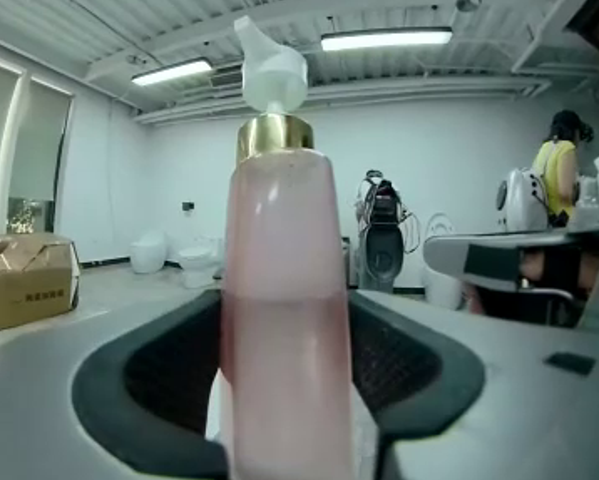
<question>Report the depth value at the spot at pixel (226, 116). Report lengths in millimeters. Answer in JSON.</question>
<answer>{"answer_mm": 3596}</answer>
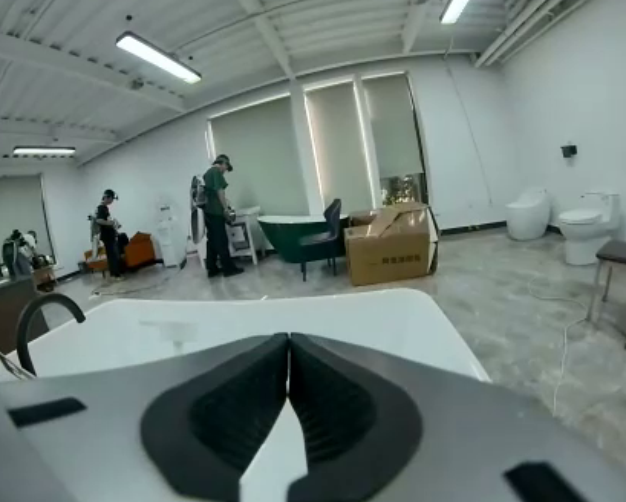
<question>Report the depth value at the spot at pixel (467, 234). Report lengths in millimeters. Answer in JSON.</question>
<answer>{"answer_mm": 3163}</answer>
